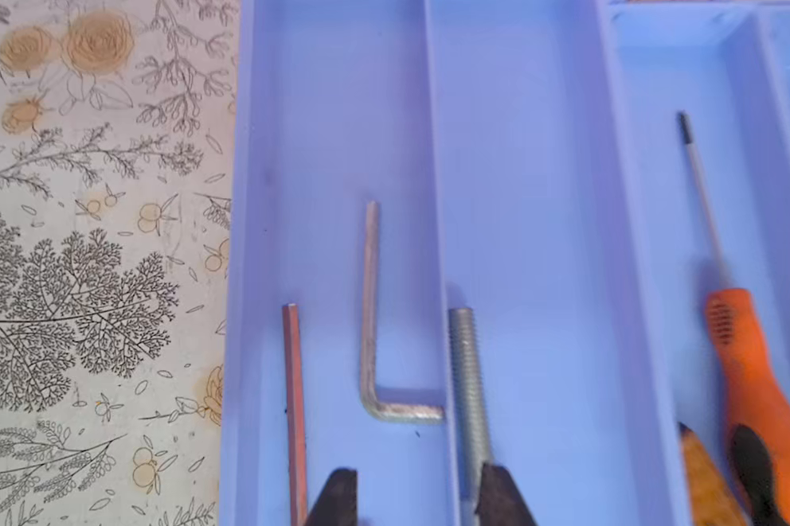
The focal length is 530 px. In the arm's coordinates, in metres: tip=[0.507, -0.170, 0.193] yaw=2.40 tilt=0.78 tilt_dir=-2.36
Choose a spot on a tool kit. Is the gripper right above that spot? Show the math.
Tool kit: at (596, 220)
Spot straight below the gripper: (406, 447)
Error right in the picture ≈ 0.064 m
Error up in the picture ≈ 0.066 m
Picture right, in the arm's axes = (cos(yaw), sin(yaw)) = (cos(2.40), sin(2.40)) = (-0.737, 0.675)
Picture up, in the arm's axes = (-sin(yaw), cos(yaw)) = (-0.675, -0.737)
Move = error right × picture right + error up × picture up = 0.064 × (-0.737, 0.675) + 0.066 × (-0.675, -0.737) = (-0.092, -0.005) m
New position = tip + move = (0.507, -0.170) + (-0.092, -0.005) = (0.415, -0.175) m
Distance to move = √((-0.092)² + (-0.005)²) = 0.092 m
Lined up (within 0.02 m)? 0.092 ≥ 0.02, so no
